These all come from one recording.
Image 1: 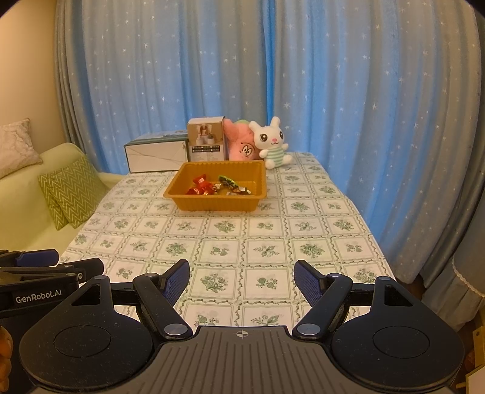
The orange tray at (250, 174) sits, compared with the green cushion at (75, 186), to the right in the photo.
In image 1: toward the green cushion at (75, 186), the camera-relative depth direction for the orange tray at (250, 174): farther
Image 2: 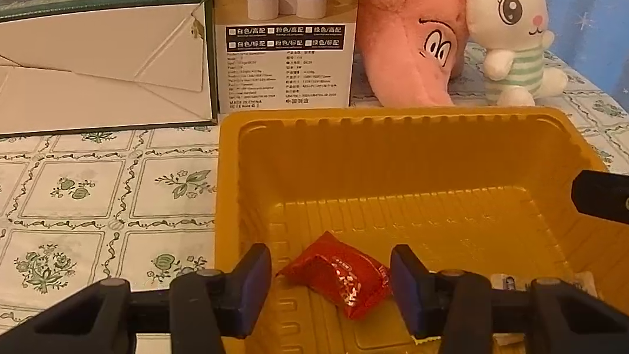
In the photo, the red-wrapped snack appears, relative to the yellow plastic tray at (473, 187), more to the left.
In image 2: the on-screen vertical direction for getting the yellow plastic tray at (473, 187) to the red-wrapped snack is down
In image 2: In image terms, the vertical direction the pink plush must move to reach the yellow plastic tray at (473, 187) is down.
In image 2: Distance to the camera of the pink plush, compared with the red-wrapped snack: farther.
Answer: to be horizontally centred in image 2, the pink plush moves left.
